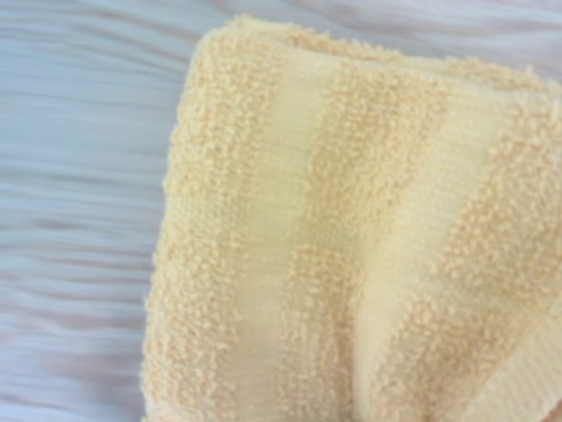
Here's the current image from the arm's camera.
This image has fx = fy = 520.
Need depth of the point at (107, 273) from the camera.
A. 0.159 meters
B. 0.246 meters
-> A. 0.159 meters
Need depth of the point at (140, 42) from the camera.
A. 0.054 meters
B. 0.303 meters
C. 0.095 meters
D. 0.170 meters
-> D. 0.170 meters
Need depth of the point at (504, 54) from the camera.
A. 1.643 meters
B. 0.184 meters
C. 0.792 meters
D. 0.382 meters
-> B. 0.184 meters
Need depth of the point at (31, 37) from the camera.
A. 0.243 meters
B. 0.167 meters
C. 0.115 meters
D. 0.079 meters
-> B. 0.167 meters
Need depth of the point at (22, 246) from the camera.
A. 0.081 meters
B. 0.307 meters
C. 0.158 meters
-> C. 0.158 meters
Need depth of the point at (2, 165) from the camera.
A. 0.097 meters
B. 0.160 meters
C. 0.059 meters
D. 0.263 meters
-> B. 0.160 meters
